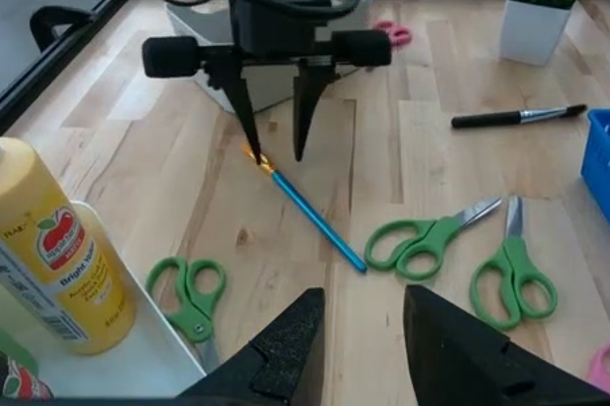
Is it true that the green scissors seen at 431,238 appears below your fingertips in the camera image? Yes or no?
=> no
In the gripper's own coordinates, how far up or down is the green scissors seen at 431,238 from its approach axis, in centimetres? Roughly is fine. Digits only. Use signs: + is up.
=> -6
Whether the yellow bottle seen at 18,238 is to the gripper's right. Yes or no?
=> no
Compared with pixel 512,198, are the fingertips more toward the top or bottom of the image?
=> bottom
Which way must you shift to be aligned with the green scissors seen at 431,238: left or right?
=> right
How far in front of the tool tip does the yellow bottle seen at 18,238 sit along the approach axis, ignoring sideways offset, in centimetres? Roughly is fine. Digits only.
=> 8
